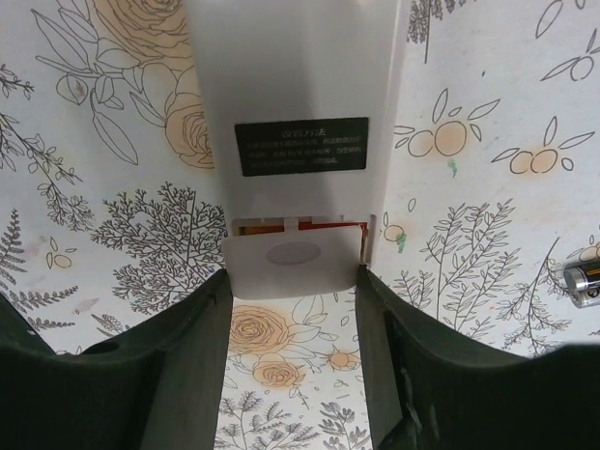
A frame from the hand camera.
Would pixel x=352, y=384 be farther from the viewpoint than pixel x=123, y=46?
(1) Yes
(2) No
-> (1) Yes
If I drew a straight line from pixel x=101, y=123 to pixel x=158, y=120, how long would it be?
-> 1.9 cm
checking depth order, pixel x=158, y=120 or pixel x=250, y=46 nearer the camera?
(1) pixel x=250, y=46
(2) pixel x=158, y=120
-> (1) pixel x=250, y=46
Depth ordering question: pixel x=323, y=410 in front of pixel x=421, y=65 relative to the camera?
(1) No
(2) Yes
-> (1) No
